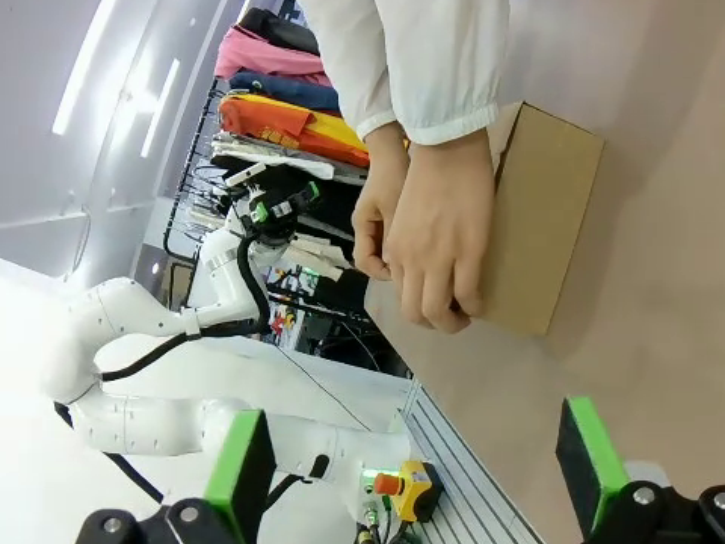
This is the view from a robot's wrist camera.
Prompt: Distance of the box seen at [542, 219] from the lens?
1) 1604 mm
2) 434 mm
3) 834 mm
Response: 2) 434 mm

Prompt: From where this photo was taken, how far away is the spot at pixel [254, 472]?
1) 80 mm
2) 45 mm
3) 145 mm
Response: 3) 145 mm

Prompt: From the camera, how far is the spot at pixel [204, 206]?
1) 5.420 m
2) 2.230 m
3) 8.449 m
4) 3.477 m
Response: 2) 2.230 m

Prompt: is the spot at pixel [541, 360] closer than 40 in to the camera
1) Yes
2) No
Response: 1) Yes

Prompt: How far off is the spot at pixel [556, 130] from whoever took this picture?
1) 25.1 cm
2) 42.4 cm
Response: 2) 42.4 cm

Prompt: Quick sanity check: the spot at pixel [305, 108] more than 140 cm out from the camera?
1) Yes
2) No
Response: 1) Yes

